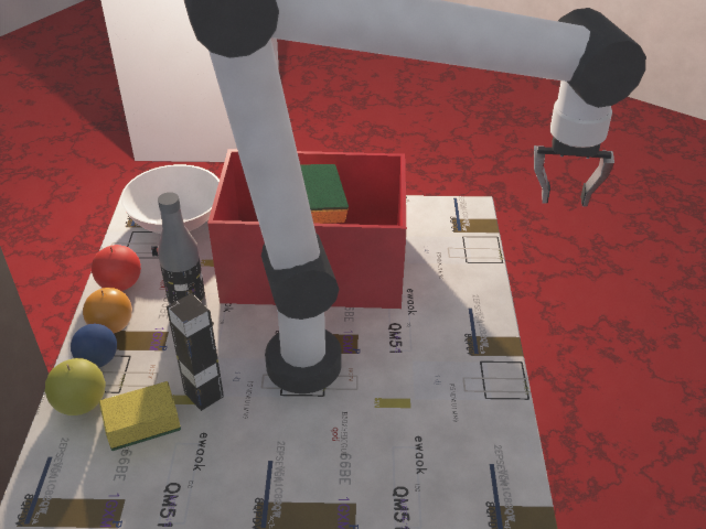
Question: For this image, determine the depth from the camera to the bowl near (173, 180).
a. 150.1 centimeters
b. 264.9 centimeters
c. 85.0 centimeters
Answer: a.

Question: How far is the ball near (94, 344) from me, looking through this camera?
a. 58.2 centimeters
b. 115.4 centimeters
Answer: b.

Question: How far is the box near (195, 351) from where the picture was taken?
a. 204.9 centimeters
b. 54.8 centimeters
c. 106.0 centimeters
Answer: c.

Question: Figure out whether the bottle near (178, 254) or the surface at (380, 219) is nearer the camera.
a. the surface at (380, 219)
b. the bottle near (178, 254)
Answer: b.

